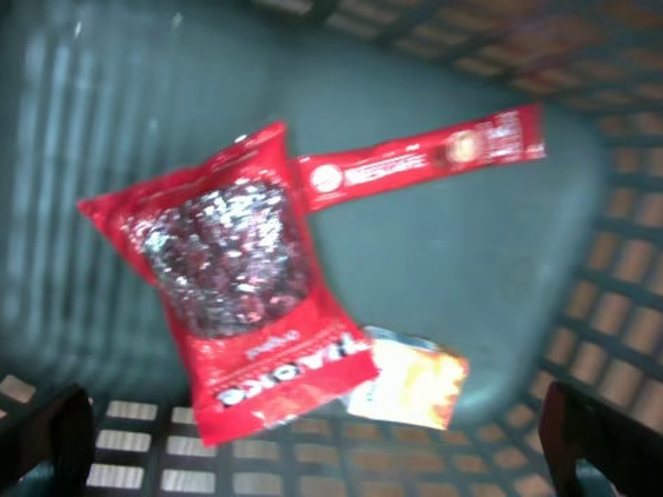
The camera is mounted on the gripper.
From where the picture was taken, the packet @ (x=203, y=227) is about 0.226 meters away.
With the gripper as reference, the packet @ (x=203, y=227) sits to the left.
